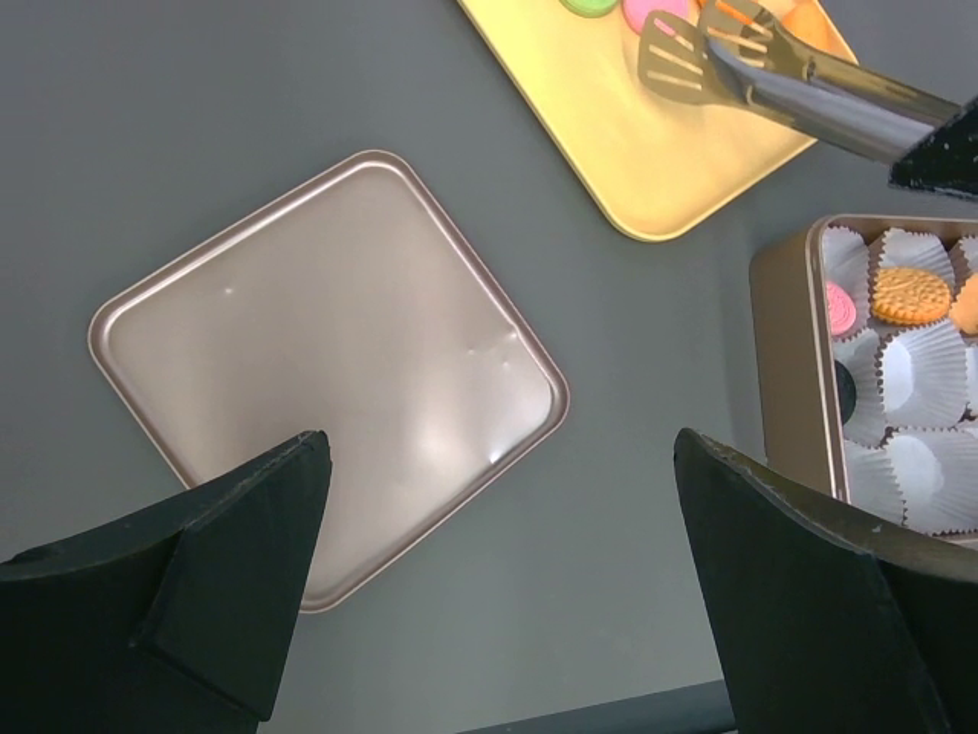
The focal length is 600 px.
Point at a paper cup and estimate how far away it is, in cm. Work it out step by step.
Pixel: (922, 360)
Opposite edges: (919, 327), (925, 427)
Size in pixels = √((925 - 919)² + (427 - 327)²) = 100 px
Real size ≈ 6.0 cm
Distance = focal length × real size / size in pixels = 600 × 6.0 / 100 = 36.0 cm
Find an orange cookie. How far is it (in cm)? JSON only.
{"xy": [911, 297], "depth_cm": 36.4}
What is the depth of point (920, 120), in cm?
25.6
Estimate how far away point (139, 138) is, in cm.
31.1
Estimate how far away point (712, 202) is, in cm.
37.5
